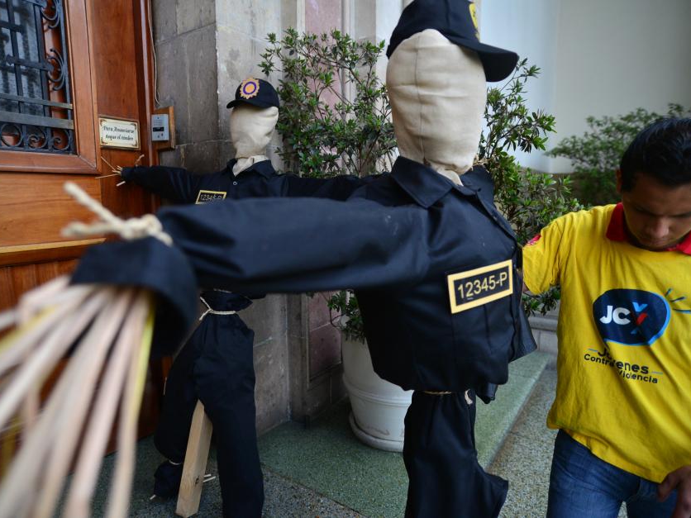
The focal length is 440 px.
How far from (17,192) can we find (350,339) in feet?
6.18

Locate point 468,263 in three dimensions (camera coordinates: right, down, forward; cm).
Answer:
(28, 1, 102)

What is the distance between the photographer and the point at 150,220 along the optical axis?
54 centimetres

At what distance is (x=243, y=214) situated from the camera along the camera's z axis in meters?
0.61

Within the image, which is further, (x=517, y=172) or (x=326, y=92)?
(x=326, y=92)

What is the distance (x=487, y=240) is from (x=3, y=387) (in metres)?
0.97

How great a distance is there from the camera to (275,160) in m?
2.67

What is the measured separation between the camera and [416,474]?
1254mm

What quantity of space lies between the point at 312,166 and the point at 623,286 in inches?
65.0

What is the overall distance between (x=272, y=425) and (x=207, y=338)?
3.84 ft

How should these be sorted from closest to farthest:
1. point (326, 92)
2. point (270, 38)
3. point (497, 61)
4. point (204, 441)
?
point (497, 61) < point (204, 441) < point (270, 38) < point (326, 92)

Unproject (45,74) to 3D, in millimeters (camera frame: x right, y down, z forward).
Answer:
(-1421, -872, 2047)

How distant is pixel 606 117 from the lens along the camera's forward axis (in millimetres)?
5876

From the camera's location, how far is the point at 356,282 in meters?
0.72

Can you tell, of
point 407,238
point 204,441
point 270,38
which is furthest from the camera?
point 270,38

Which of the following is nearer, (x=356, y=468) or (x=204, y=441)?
(x=204, y=441)

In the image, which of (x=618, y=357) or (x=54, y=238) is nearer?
(x=618, y=357)

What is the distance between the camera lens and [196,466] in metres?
2.02

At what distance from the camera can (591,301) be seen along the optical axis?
4.55ft

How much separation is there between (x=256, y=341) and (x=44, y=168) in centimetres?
143

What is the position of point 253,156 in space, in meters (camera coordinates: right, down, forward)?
(-0.48, -0.53, 2.25)

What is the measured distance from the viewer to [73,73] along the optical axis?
212 centimetres

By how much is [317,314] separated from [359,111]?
133 centimetres
